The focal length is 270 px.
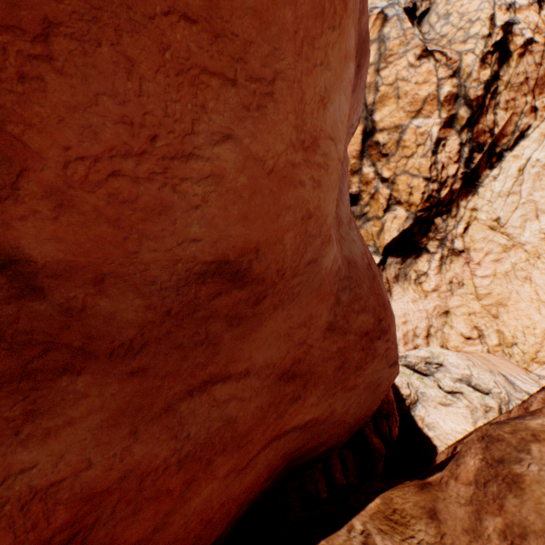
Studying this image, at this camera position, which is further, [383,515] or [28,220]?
[383,515]

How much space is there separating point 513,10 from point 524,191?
10.4 m

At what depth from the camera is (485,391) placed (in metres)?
14.5

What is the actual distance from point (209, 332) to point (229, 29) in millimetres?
1588

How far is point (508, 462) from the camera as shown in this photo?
3324 millimetres

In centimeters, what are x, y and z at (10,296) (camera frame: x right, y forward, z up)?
(-106, 110, -10)

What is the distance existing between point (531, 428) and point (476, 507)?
4.75 ft

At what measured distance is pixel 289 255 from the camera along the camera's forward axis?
6.64ft

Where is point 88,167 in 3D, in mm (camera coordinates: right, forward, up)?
(-721, 1070, 413)

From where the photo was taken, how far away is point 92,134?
1.03m

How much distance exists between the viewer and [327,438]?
13.1ft

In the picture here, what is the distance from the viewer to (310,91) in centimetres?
153

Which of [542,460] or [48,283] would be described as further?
[542,460]

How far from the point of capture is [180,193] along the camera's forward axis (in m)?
1.31

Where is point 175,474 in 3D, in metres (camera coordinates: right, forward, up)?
(-0.66, 1.85, -1.37)

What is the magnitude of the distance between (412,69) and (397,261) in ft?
39.5

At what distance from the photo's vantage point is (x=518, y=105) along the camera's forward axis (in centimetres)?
1744

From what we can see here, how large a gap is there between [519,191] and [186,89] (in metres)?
24.9

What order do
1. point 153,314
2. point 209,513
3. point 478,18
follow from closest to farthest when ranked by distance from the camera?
point 153,314 → point 209,513 → point 478,18

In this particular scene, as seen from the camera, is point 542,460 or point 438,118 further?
point 438,118

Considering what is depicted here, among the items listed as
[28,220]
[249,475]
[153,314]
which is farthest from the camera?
[249,475]

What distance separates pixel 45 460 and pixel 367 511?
12.1 ft

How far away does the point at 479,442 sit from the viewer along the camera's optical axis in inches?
148
